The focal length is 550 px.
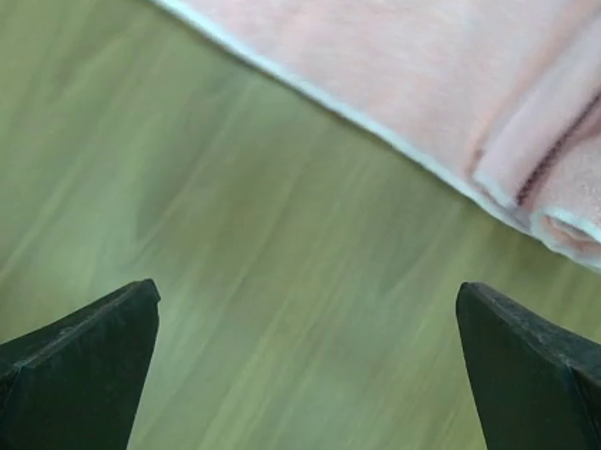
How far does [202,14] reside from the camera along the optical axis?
1.039 feet

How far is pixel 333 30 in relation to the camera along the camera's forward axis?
12.87 inches

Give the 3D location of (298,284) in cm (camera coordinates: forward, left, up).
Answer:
(33.6, 0.1, -3.6)

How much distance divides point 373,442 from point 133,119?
0.805 feet

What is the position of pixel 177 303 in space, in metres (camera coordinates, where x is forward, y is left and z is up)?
(0.328, 0.072, -0.047)

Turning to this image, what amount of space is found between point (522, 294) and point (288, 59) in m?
0.210

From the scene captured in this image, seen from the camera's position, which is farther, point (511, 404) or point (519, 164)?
point (519, 164)

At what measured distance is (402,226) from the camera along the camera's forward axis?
1.121ft

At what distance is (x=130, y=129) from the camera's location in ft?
1.045

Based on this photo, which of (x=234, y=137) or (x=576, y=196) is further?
(x=234, y=137)

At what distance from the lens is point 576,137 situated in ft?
1.062

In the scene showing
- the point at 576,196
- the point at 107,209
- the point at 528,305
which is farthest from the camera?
the point at 528,305

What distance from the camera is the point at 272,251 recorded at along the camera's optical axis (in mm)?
333

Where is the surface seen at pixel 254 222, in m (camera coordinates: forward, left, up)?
(0.330, 0.027, 0.002)

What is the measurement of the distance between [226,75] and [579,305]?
0.272 m

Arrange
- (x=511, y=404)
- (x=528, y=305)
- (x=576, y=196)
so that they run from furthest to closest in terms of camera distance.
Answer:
1. (x=528, y=305)
2. (x=576, y=196)
3. (x=511, y=404)

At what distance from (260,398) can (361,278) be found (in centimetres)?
9.6

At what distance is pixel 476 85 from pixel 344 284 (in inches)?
5.84

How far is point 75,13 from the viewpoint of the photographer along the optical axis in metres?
0.311

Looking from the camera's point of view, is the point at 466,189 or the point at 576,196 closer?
the point at 576,196

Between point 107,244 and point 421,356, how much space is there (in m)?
0.203

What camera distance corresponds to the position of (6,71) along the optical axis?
30.9 centimetres

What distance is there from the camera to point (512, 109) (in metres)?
0.342
